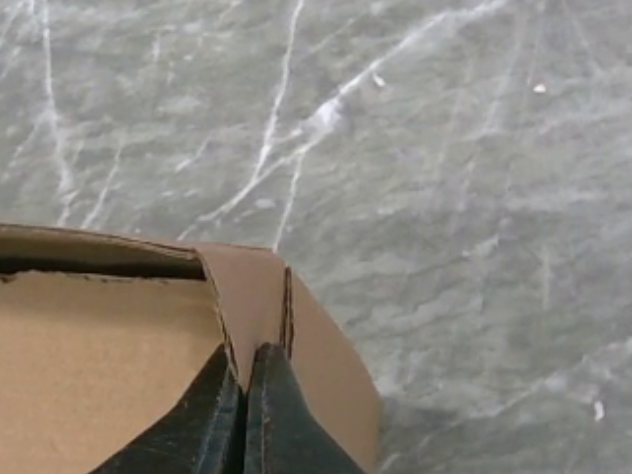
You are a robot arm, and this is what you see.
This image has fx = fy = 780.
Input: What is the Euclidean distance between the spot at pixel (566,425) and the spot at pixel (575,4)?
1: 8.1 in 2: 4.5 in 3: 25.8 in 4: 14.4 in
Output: 1
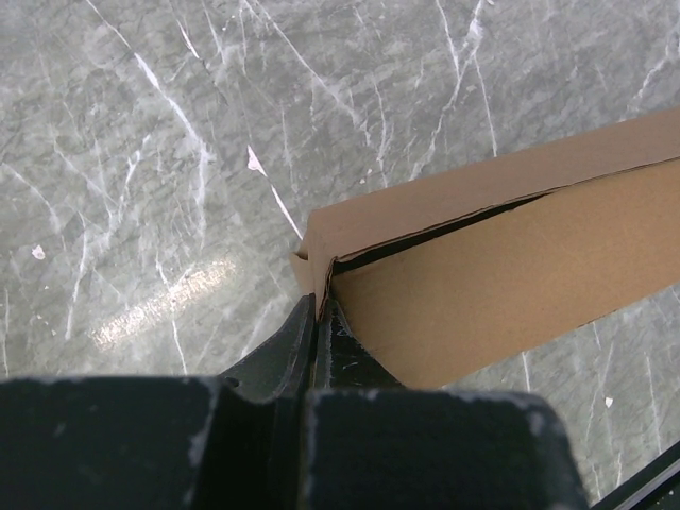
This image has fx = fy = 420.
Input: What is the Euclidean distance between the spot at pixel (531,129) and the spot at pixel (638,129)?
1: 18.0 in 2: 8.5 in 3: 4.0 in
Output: 2
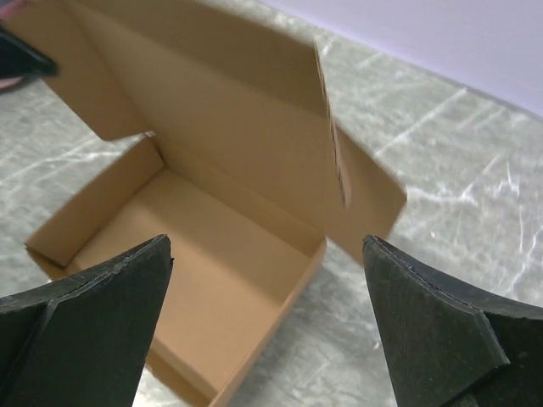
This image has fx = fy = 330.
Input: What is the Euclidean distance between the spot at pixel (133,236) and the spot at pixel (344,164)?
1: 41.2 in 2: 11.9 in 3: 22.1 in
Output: 2
